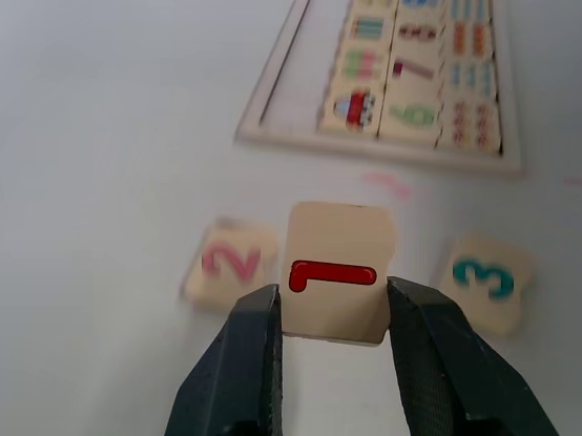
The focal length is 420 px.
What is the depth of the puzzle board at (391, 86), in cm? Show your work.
True size ≈ 13.2 cm
Edges: (256, 86), (512, 86)
Size in pixels = 512 - 256 = 256 px
Distance from the camera = focal length * true size / size in pixels = 420 * 13.2 / 256 = 21.7 cm
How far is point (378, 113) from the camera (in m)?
0.199
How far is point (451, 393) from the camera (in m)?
0.062
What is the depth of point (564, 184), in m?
0.177
